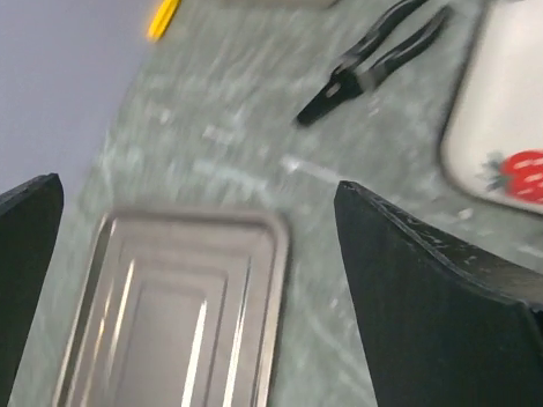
**how far forward must the claw go to be level with the tray at (172, 342)**
~0.067 m

**left/right distance from the fingertips to the tray at (172, 342)**
Left 0.038 m

